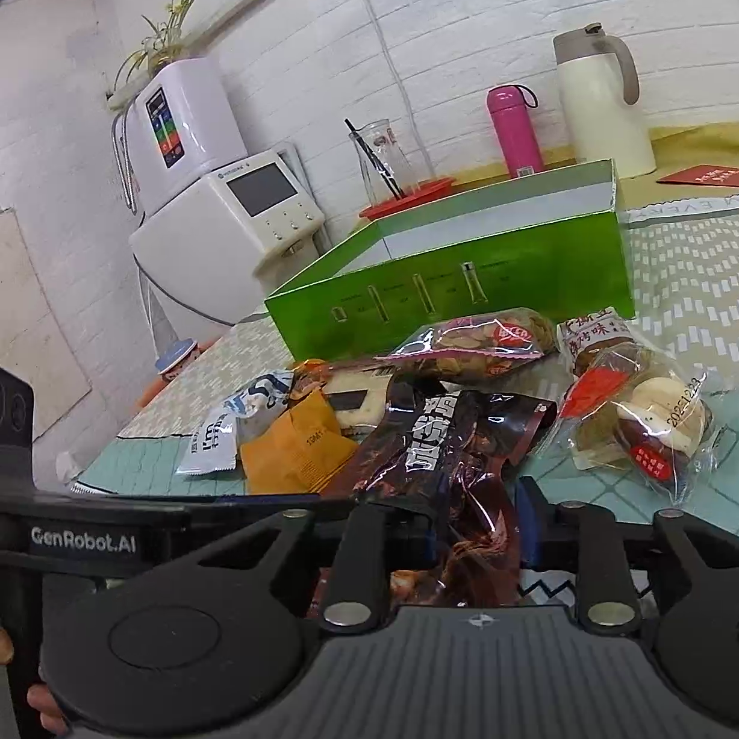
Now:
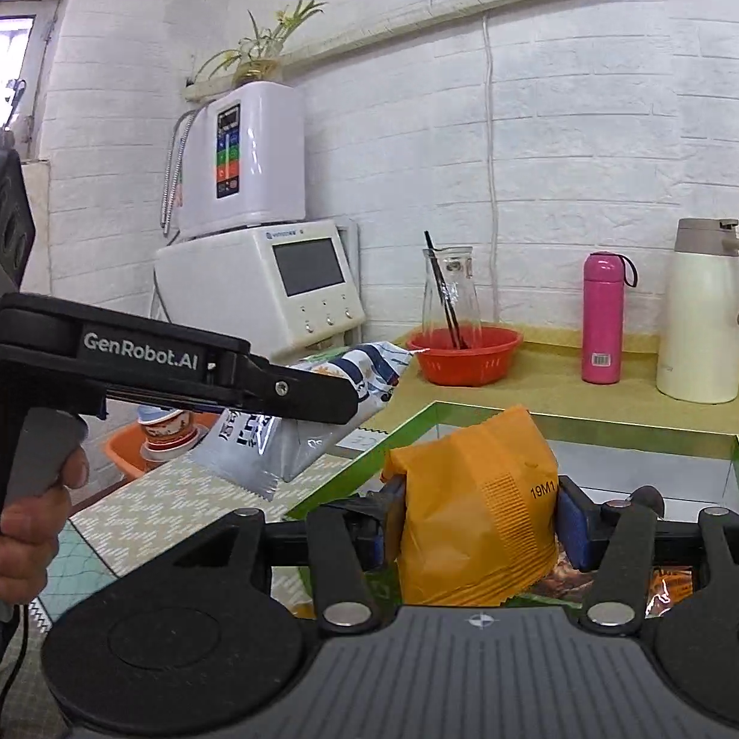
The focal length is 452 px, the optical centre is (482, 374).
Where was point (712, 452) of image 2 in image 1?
[597, 178]
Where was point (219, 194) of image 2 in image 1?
[169, 164]
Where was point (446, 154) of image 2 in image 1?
[347, 60]
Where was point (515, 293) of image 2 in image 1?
[441, 147]
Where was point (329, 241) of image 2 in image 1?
[273, 165]
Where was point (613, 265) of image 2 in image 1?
[510, 94]
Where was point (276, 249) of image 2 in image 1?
[230, 184]
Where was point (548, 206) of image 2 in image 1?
[445, 69]
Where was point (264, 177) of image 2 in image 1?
[203, 134]
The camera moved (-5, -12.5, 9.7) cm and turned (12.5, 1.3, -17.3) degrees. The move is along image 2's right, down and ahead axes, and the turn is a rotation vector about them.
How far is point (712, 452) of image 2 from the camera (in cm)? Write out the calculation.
In image 1: (597, 178)
Lens distortion: too large to triangulate
Depth ≈ 33.4 cm
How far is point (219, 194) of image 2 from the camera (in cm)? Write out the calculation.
In image 1: (169, 164)
Lens distortion: too large to triangulate
Depth ≈ 69.8 cm
